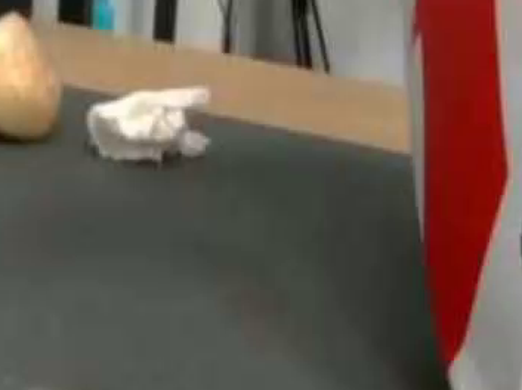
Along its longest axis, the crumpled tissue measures 6.9 centimetres.
